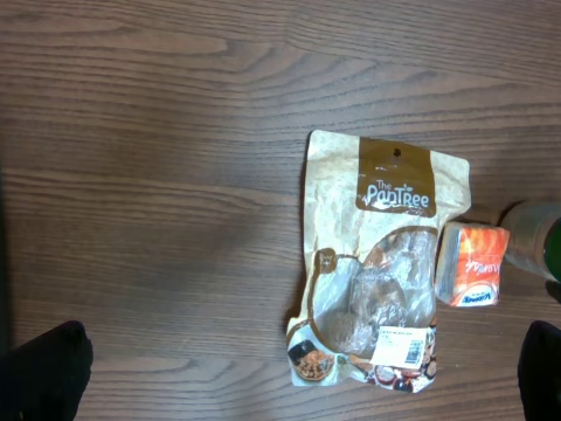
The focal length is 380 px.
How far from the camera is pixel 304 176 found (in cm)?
33.7

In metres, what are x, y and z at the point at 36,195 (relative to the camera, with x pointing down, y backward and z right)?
(-0.012, -0.316, -0.203)

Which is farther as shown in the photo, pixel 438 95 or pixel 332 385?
pixel 332 385

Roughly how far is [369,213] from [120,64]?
0.239m

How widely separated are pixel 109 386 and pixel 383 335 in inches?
9.96

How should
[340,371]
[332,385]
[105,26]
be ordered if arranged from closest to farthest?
[105,26] < [340,371] < [332,385]

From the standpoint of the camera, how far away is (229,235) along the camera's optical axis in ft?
1.107

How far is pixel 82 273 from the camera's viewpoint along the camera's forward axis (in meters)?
0.329

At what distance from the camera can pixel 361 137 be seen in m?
0.335

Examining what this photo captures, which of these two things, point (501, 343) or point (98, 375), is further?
point (501, 343)

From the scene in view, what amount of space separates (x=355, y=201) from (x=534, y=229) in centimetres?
15.4

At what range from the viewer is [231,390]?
35.8 cm

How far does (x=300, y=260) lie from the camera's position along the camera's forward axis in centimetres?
34.7

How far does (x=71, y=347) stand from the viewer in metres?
0.085

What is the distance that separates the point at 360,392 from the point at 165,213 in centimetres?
25.5

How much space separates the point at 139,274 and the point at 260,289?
0.107m

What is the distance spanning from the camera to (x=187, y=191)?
328mm

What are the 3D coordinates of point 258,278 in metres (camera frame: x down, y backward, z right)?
(0.062, -0.346, -0.020)

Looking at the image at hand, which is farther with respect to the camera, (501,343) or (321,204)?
(501,343)

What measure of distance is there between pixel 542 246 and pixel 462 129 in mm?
122

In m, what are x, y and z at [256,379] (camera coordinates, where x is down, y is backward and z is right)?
(0.160, -0.359, -0.023)

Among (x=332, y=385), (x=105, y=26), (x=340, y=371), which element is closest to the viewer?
(x=105, y=26)

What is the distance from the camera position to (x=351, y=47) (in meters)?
0.327
